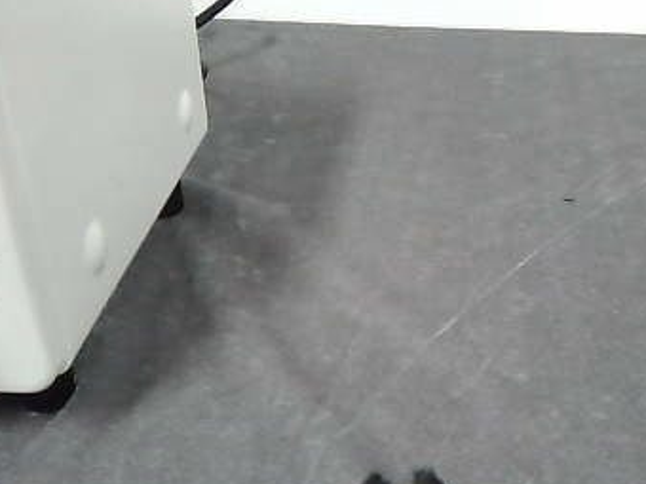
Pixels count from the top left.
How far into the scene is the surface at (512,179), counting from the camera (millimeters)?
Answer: Approx. 455 millimeters.
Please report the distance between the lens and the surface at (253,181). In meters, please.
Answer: Approx. 0.460 meters.
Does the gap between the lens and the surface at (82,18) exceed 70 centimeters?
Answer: No.
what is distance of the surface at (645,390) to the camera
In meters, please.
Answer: Approx. 0.306 meters.
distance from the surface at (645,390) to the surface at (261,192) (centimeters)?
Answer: Approx. 22.2 centimeters.
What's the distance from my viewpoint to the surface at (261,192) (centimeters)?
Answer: Approx. 44.9 centimeters.
